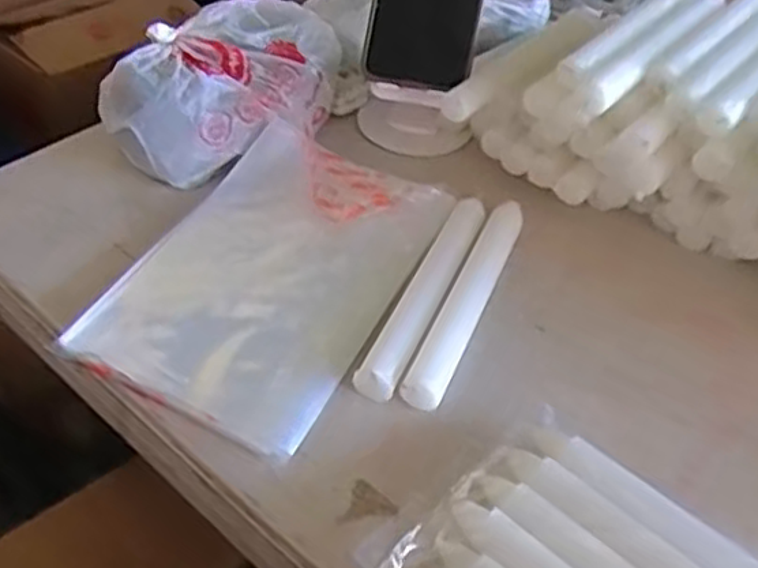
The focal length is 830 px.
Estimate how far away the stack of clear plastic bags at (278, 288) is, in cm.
53.2
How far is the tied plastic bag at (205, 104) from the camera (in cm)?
63.2
